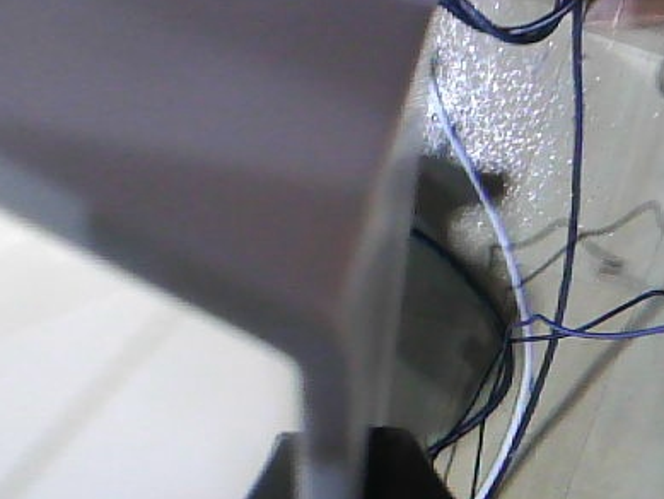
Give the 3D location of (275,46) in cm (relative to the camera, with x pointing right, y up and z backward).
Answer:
(-1.3, 4.8, -20.4)

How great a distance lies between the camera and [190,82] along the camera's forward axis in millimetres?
166

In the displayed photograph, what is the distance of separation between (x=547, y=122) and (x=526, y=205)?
66 mm

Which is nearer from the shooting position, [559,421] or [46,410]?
[46,410]

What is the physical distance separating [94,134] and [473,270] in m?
0.56

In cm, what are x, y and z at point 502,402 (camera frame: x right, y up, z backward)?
(14.3, -12.8, -70.5)

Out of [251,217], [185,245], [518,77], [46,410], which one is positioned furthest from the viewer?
[518,77]

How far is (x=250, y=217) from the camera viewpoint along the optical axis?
0.406 feet

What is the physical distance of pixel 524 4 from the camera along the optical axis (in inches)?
25.00

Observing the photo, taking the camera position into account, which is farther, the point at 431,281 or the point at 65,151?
the point at 431,281

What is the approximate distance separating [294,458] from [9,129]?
0.259ft

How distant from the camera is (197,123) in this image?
150mm

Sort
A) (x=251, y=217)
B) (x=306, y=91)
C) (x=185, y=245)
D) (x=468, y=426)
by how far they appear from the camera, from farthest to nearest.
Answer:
(x=468, y=426), (x=306, y=91), (x=185, y=245), (x=251, y=217)

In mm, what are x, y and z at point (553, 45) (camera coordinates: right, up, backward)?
(167, 154, -646)

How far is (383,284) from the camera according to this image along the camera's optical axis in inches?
5.89

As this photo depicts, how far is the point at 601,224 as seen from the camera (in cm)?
67.9

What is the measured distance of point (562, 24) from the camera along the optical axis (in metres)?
0.64

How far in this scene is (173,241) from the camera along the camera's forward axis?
150 millimetres

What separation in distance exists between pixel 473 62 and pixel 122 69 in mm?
517

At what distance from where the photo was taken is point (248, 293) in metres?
0.15

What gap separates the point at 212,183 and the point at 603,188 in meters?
0.59

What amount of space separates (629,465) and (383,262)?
66.8 centimetres

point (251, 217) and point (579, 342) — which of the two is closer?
point (251, 217)
